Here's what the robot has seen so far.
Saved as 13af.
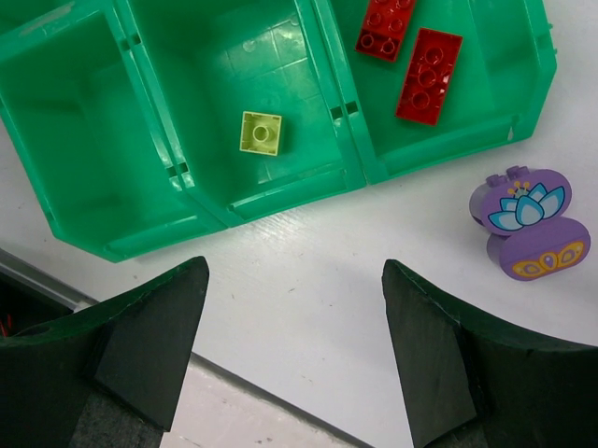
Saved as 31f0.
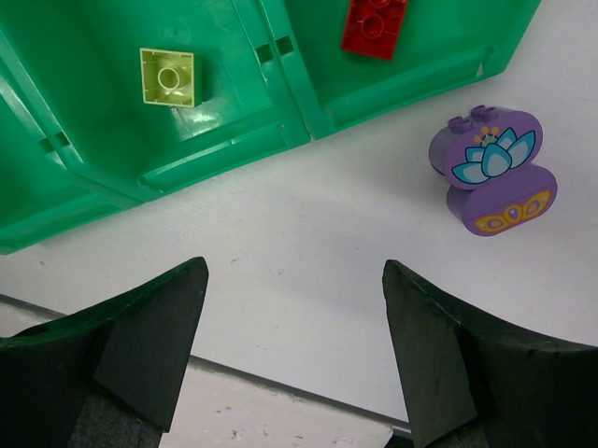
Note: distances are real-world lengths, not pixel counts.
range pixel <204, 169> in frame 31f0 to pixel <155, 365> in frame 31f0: 15.2 cm.
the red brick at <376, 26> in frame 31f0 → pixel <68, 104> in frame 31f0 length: 17.3 cm.
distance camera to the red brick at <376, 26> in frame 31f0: 21.1 cm.
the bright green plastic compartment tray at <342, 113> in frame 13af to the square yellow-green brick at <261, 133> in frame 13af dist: 9.4 cm.
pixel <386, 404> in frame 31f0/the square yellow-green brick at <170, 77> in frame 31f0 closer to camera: The square yellow-green brick at <170, 77> in frame 31f0.
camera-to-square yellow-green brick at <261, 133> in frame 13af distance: 30.2 cm.
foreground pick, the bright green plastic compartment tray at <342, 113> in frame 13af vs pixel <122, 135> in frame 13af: The bright green plastic compartment tray at <342, 113> in frame 13af.
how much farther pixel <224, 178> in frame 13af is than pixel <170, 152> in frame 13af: 5.0 cm.
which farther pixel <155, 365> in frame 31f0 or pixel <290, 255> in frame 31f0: Pixel <290, 255> in frame 31f0.
